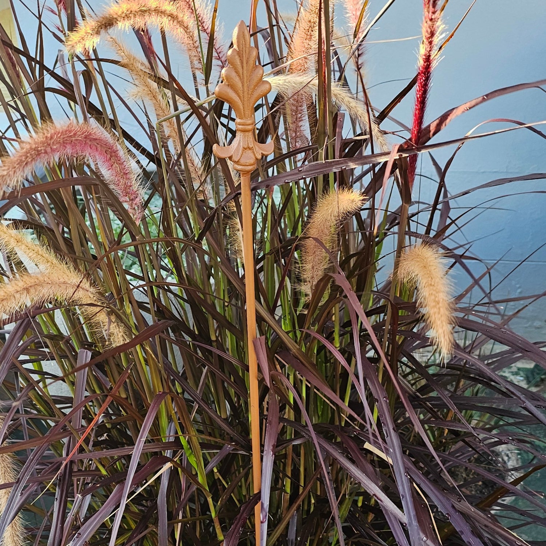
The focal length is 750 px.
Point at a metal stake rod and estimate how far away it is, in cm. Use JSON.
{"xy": [243, 158], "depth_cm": 57.0}
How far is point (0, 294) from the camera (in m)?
0.620
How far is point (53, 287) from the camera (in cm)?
63.8
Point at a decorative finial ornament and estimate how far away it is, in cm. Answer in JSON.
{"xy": [243, 101], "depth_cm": 56.5}
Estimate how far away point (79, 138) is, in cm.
60.3
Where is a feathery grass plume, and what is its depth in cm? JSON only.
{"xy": [158, 104], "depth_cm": 79.3}
